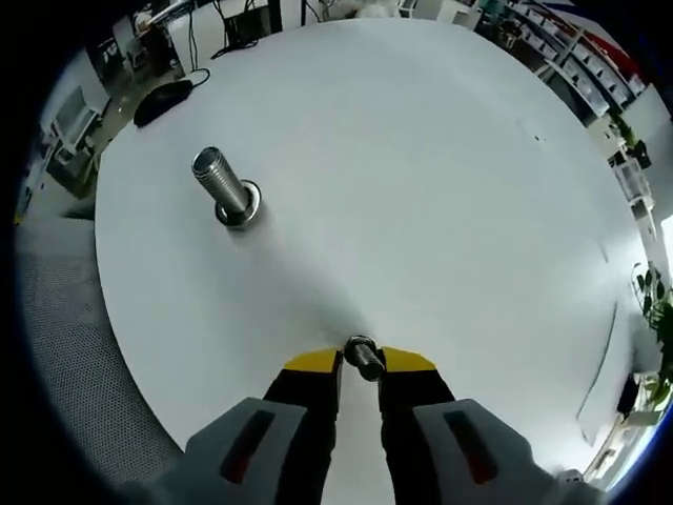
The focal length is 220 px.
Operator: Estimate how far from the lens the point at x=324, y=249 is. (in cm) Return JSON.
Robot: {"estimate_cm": 15.2}
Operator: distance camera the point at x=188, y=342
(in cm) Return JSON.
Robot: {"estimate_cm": 12.4}
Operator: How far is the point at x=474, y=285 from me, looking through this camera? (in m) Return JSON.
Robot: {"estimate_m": 0.154}
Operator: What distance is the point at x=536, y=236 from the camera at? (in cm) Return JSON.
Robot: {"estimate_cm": 17.4}
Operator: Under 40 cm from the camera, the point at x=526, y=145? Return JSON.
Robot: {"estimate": true}
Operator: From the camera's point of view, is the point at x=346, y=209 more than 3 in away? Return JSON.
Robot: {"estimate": true}
